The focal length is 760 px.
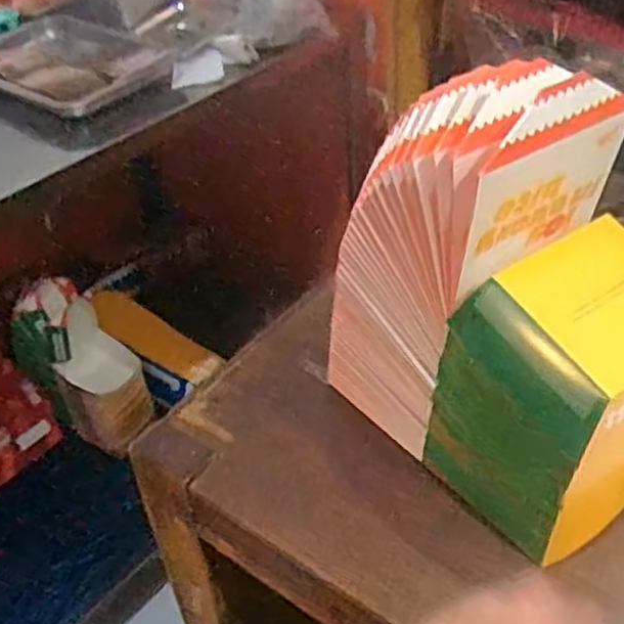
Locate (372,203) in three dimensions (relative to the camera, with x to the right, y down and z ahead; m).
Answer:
(0.037, -0.066, 0.465)

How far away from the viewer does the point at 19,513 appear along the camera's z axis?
4.219 feet

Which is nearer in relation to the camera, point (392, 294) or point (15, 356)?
point (392, 294)

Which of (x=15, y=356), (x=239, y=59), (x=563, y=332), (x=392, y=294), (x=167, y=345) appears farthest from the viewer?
(x=167, y=345)

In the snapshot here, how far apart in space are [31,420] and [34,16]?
2.107 feet

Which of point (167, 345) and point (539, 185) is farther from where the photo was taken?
point (167, 345)

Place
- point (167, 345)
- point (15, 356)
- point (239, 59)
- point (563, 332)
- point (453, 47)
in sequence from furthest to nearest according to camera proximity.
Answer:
1. point (167, 345)
2. point (15, 356)
3. point (239, 59)
4. point (453, 47)
5. point (563, 332)

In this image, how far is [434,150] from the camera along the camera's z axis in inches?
15.59

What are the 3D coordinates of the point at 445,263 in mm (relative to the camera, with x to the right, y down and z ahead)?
(75, -27, 425)

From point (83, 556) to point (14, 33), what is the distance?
0.809 metres

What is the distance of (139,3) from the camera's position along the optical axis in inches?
40.68

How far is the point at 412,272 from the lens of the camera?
461mm

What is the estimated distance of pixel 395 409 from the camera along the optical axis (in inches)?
21.23

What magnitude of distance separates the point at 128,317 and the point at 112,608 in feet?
1.568

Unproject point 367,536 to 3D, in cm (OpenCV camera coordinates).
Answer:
(3.7, 14.9, 50.2)

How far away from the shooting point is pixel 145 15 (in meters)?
1.040

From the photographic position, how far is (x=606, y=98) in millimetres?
384

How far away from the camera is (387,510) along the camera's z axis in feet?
1.675

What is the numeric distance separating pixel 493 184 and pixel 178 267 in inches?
42.68

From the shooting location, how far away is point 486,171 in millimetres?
369

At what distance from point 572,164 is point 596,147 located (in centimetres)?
1.9

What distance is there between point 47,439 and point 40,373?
134 millimetres

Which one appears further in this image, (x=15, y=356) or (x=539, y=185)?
(x=15, y=356)
